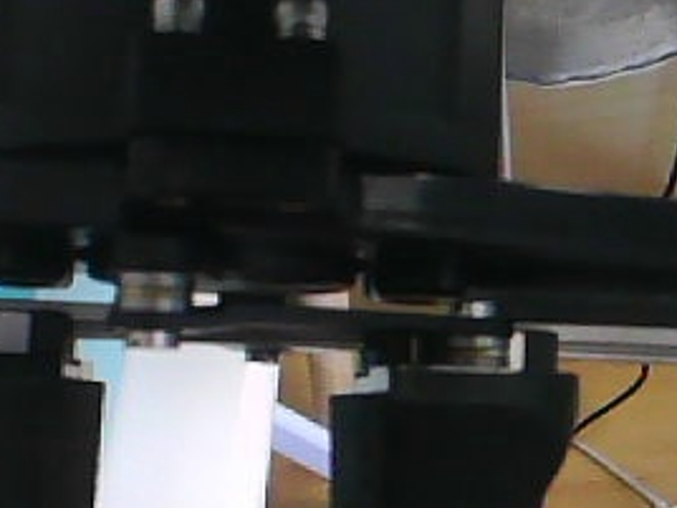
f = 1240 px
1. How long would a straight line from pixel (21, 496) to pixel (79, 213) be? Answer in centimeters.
Best guess: 3.8 centimeters.
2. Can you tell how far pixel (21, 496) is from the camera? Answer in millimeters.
Depth: 144 millimeters.
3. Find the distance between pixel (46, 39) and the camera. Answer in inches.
Looks like 5.2 inches.
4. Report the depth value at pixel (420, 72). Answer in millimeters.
Depth: 128 millimeters.
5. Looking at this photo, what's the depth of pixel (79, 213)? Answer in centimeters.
Around 12.9 centimeters.
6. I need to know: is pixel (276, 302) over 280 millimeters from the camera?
nope
